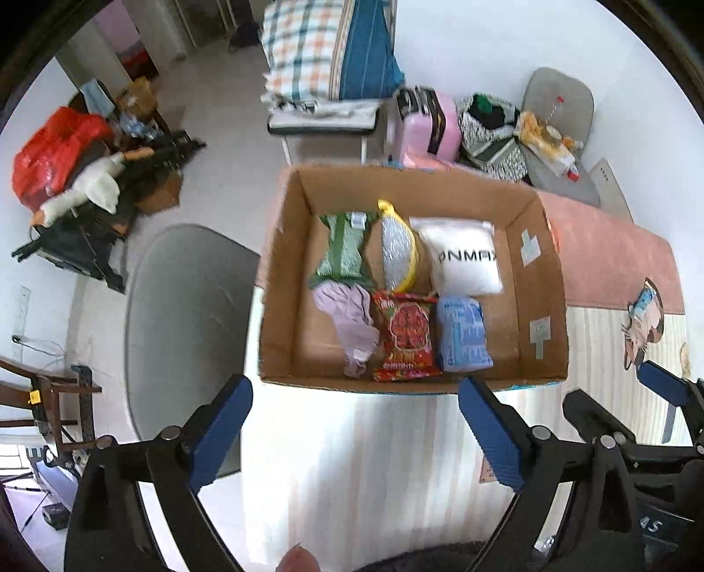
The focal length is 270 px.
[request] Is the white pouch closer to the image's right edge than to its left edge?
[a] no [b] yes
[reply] b
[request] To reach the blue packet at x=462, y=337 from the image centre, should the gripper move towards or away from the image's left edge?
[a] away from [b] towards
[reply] a
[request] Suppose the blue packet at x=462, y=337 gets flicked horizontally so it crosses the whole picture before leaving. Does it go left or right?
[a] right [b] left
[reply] b
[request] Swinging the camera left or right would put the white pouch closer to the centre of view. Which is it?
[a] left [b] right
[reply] b
